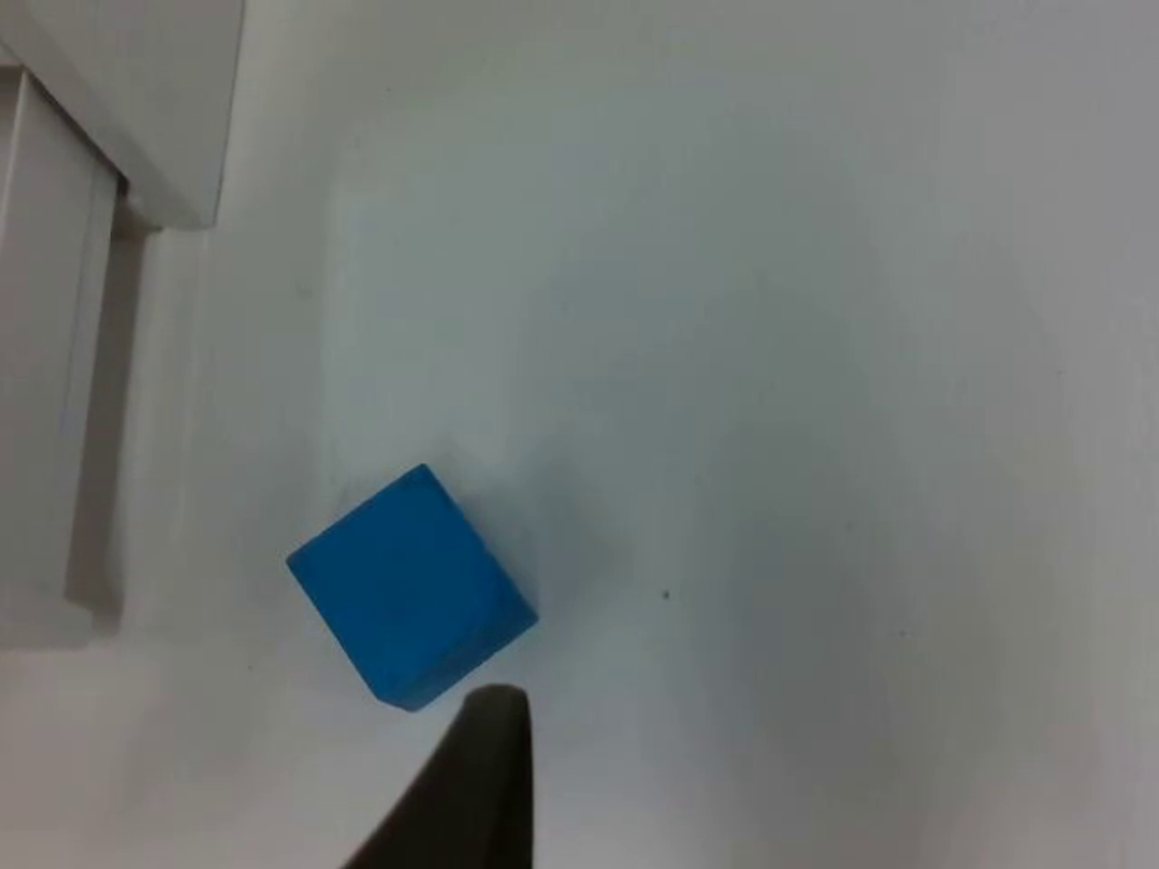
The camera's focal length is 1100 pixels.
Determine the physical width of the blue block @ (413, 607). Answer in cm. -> 4.9 centimetres
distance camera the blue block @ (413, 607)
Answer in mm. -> 306 millimetres
